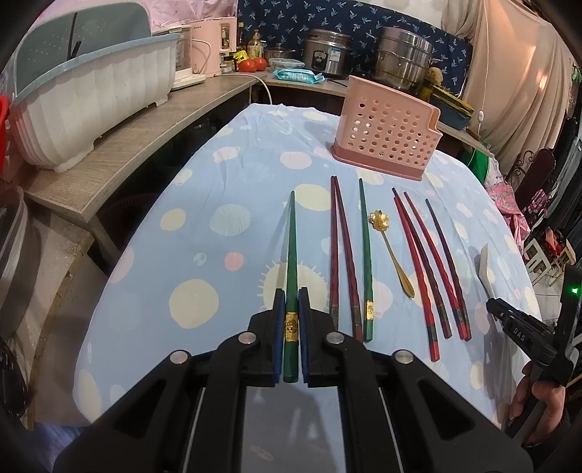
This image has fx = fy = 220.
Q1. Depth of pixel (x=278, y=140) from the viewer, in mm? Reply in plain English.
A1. The distance from the camera to pixel (x=278, y=140) is 377 mm.

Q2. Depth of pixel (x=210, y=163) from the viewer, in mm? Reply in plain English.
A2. The distance from the camera to pixel (x=210, y=163) is 312 mm.

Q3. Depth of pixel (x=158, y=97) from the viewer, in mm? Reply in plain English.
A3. The distance from the camera to pixel (x=158, y=97) is 375 mm.

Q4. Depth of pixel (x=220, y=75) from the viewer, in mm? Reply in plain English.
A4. The distance from the camera to pixel (x=220, y=75) is 638 mm.

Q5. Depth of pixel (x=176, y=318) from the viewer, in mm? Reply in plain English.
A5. The distance from the camera to pixel (x=176, y=318) is 168 mm.

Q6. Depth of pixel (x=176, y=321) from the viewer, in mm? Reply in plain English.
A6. The distance from the camera to pixel (x=176, y=321) is 167 mm.

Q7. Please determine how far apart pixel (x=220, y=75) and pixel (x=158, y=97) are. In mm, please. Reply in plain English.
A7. A string stretched from pixel (x=220, y=75) to pixel (x=158, y=97) would measure 378 mm.

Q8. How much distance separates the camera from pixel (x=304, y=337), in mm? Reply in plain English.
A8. The camera is separated from pixel (x=304, y=337) by 77 mm.

